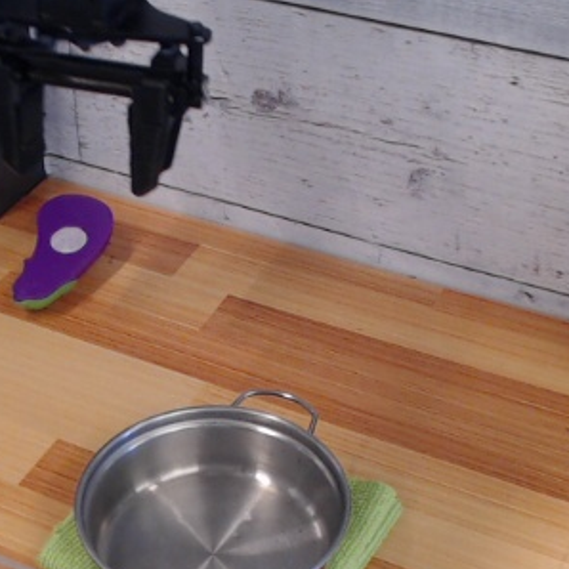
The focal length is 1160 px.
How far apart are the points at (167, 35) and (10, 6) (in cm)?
6.6
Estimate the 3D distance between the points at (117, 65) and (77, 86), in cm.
1.8
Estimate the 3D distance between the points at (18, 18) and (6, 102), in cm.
3.4
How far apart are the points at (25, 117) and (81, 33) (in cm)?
5.5
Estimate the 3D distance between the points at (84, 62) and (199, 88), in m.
0.050
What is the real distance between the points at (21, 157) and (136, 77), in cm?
6.5
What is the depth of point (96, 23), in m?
0.433
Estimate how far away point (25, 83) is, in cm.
47.2
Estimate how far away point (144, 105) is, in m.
0.445
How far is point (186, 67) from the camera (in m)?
0.443
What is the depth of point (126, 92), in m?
0.455
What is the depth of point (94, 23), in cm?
43.3
